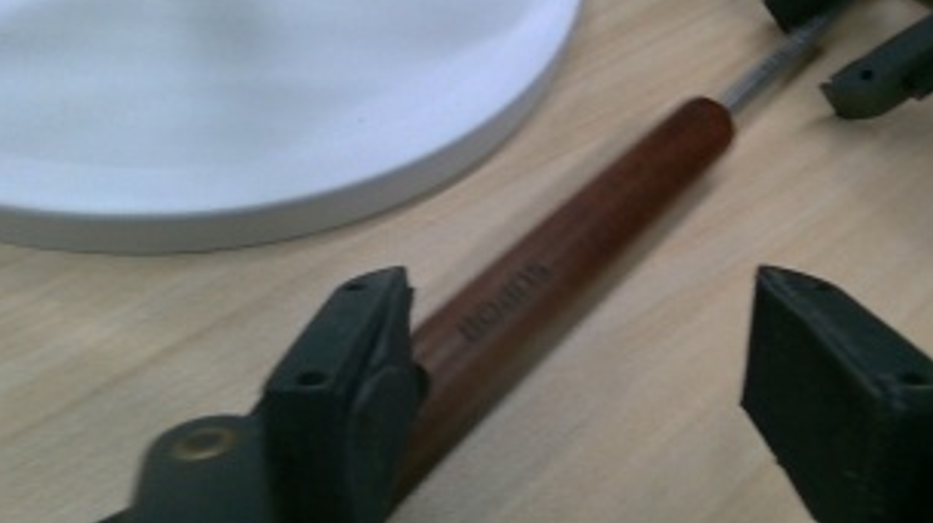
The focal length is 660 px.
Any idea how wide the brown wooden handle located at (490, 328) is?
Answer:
1.8 cm
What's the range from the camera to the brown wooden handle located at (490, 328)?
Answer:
12.3 cm
